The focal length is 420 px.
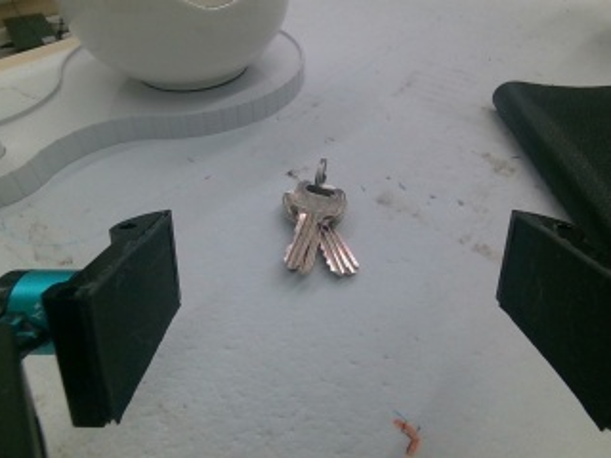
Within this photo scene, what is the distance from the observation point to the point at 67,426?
0.131m

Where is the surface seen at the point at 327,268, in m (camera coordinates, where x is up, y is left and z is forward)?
(-0.017, -0.009, 0.181)

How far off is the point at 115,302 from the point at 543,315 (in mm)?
87

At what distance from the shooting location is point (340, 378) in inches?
5.71

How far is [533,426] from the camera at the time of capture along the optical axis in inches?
5.32

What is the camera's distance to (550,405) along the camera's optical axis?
0.140 m

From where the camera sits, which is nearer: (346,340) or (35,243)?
(346,340)

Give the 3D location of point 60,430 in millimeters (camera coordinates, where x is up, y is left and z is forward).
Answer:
(-64, 78, 130)

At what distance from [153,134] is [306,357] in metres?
0.165

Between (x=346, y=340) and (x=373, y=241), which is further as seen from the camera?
(x=373, y=241)

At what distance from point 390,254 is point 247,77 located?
6.44 inches

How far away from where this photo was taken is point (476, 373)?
0.485 feet

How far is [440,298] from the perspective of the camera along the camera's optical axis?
170 millimetres

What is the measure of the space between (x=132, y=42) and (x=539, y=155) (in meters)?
0.224

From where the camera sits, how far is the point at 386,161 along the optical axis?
0.235 m

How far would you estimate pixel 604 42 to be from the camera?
368 mm

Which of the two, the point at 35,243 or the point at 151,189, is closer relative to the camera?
the point at 35,243

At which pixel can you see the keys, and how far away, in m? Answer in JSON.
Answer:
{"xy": [317, 229], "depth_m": 0.190}
